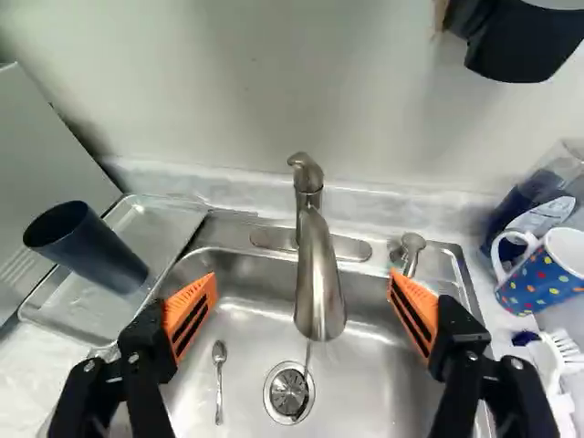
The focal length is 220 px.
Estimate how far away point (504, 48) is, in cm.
18.9
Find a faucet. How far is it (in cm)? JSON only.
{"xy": [319, 274], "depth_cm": 19.9}
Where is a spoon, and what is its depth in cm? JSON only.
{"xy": [219, 379], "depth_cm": 48.3}
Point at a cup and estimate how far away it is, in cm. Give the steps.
Position in the image: (91, 252)
Edges: (76, 273), (104, 220)
Span in the image = √((104 - 76)² + (273 - 220)²) = 60 px
Real span ≈ 8.8 cm
Distance from the camera = focal length × real span / span in the image = 220 × 8.8 / 60 = 32.3 cm
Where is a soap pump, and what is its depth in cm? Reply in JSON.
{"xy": [410, 252], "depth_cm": 38.0}
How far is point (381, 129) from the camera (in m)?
0.36
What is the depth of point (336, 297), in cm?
19.6
